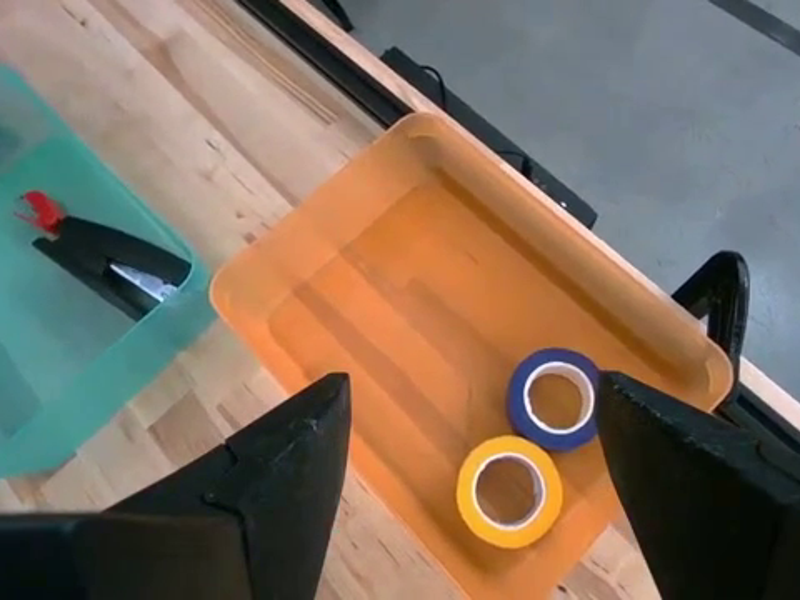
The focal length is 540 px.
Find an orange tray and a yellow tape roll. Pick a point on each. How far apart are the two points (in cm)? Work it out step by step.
Orange tray: at (425, 275), depth ≈ 38.7 cm
Yellow tape roll: at (510, 535), depth ≈ 30.3 cm
Difference across the image ≈ 15.7 cm
Depth difference = 38.7 - 30.3 = 8.4 cm
Straight-line distance = sqrt(difference across the image^2 + depth difference^2) = sqrt(15.7^2 + 8.4^2) = 17.8 cm
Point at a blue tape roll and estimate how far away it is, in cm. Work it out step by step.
Location: (555, 360)
Edge pixels: (549, 449), (555, 349)
Size in the image = sqrt((555 - 549)^2 + (449 - 349)^2) = 100 px
Physical size ≈ 6.1 cm
Distance = focal length * physical size / size in the image = 540 * 6.1 / 100 = 32.9 cm
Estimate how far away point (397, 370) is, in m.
0.367
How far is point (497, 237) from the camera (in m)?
0.391
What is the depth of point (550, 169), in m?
1.400
